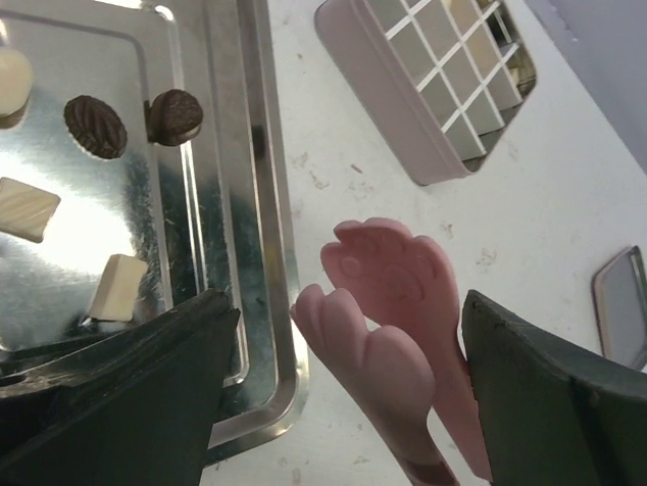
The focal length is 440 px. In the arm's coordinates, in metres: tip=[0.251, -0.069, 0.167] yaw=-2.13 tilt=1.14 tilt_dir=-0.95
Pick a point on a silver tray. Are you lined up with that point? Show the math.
Silver tray: at (171, 205)
Going straight down, the gripper lands at: (342, 296)
Gap right in the picture ≈ -0.011 m
Gap up in the picture ≈ 0.053 m
Picture right, in the arm's axes = (cos(yaw), sin(yaw)) = (cos(-2.13), sin(-2.13)) = (-0.531, -0.848)
Picture up, in the arm's axes = (-sin(yaw), cos(yaw)) = (0.848, -0.531)
Move = gap right * picture right + gap up * picture up = -0.011 * (-0.531, -0.848) + 0.053 * (0.848, -0.531) = (0.051, -0.019) m
Target = tip + move = (0.251, -0.069) + (0.051, -0.019) = (0.302, -0.088) m
Length of the move = sqrt(0.051^2 + (-0.019)^2) = 0.054 m
Lined up (within 0.02 m)? 0.054 >= 0.02, so no
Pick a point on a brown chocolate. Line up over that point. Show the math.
Brown chocolate: at (94, 123)
Going straight down, the gripper lands at: (342, 296)
Gap right in the picture ≈ -0.058 m
Gap up in the picture ≈ 0.090 m
Picture right, in the arm's axes = (cos(yaw), sin(yaw)) = (cos(-2.13), sin(-2.13)) = (-0.531, -0.848)
Picture up, in the arm's axes = (-sin(yaw), cos(yaw)) = (0.848, -0.531)
Move = gap right * picture right + gap up * picture up = -0.058 * (-0.531, -0.848) + 0.090 * (0.848, -0.531) = (0.107, 0.001) m
Target = tip + move = (0.251, -0.069) + (0.107, 0.001) = (0.358, -0.068) m
Length of the move = sqrt(0.107^2 + 0.001^2) = 0.107 m
Lined up already (within 0.02 m)? 0.107 >= 0.02, so no
